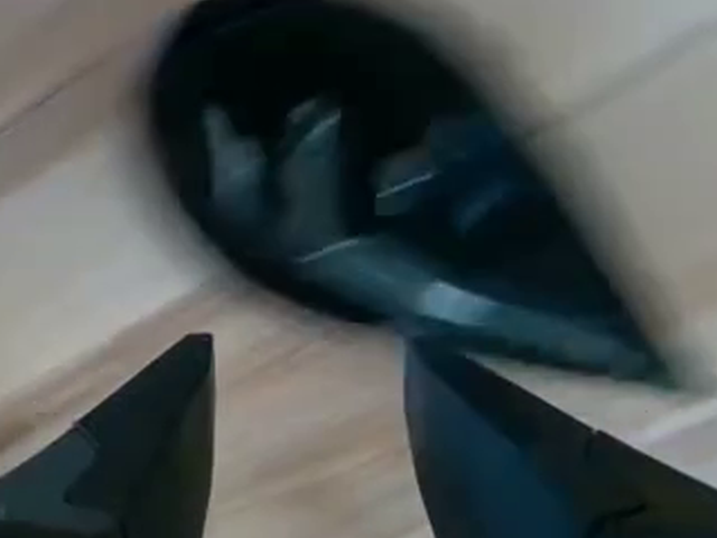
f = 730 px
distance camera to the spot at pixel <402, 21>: 4.4 in.
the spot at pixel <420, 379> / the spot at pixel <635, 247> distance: 2.6 in.
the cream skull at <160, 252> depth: Not visible.
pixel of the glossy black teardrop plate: <397, 200>
